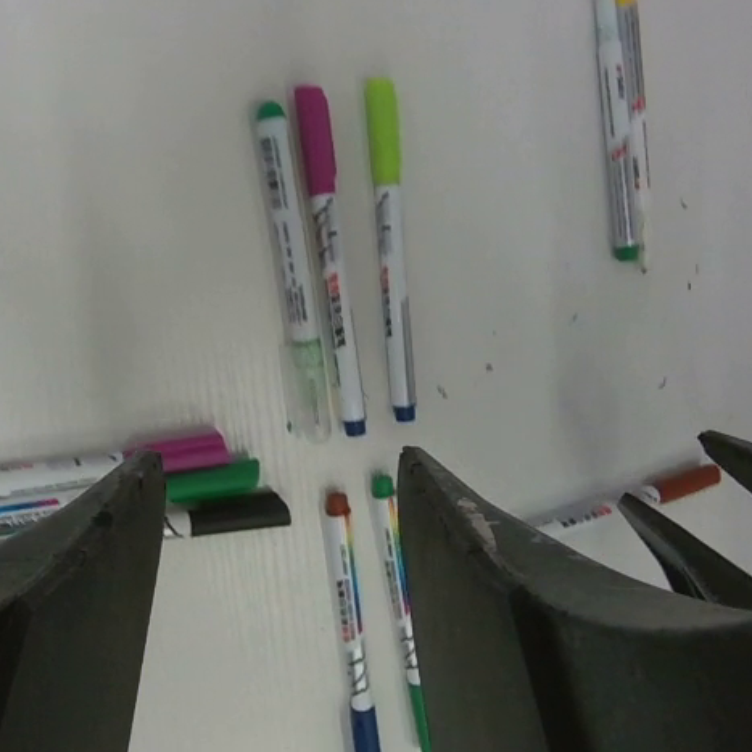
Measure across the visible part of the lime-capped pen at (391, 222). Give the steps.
Real size ≈ 14.1 cm
Edges: (379, 77), (408, 421)
Size in pixels = √((408 - 379)² + (421 - 77)²) = 345 px
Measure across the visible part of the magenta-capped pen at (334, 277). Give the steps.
Real size ≈ 14.0 cm
Edges: (309, 86), (355, 436)
Size in pixels = √((355 - 309)² + (436 - 86)²) = 353 px
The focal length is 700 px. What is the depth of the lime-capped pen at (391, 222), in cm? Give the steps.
Distance from the camera = focal length · real size / size in pixels = 700 · 14.1 / 345 = 28.6 cm
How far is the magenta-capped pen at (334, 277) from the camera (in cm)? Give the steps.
Distance from the camera = focal length · real size / size in pixels = 700 · 14.0 / 353 = 27.8 cm
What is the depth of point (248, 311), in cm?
27.7
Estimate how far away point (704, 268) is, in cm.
35.6
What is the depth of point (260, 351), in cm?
28.0
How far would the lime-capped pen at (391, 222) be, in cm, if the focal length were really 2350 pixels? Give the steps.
Distance from the camera = focal length · real size / size in pixels = 2350 · 14.1 / 345 = 96.0 cm
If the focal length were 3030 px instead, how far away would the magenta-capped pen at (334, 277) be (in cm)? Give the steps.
Distance from the camera = focal length · real size / size in pixels = 3030 · 14.0 / 353 = 120.2 cm
